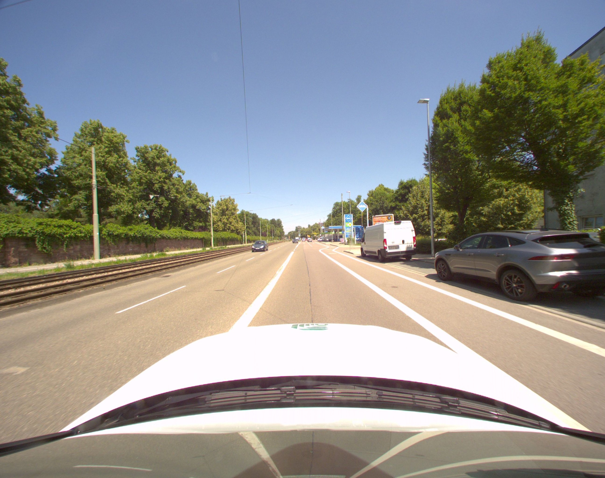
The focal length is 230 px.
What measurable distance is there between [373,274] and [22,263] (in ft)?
75.2

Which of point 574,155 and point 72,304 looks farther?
point 574,155

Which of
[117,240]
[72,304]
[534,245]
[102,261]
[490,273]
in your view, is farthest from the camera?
[117,240]

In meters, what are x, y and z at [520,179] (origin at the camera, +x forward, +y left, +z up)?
(9.36, -8.83, 2.37)

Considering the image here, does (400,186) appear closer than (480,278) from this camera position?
No

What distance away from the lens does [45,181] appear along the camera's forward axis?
2181cm

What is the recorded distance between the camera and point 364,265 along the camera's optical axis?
12.3 m

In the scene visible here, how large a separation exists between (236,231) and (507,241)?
7365cm

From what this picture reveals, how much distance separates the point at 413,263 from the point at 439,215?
1907 cm

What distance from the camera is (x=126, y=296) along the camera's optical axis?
6934 mm

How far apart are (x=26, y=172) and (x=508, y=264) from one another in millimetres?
29711

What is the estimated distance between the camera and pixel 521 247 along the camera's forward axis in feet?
17.3

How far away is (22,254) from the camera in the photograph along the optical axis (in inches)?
610

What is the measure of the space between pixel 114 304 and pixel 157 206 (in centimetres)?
3504

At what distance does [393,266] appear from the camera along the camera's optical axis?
11832 mm

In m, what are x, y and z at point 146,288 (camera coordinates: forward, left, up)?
(8.16, 5.76, -1.81)

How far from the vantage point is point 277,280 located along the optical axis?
820 cm

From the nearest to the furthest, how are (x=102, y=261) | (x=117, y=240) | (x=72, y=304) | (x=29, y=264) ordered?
(x=72, y=304) → (x=29, y=264) → (x=102, y=261) → (x=117, y=240)

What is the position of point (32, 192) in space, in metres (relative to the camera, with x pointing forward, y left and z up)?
(21.33, 25.86, 4.17)

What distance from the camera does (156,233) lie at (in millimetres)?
29210

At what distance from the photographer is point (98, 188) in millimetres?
20584

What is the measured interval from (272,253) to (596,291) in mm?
21735

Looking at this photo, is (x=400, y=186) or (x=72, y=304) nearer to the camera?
(x=72, y=304)
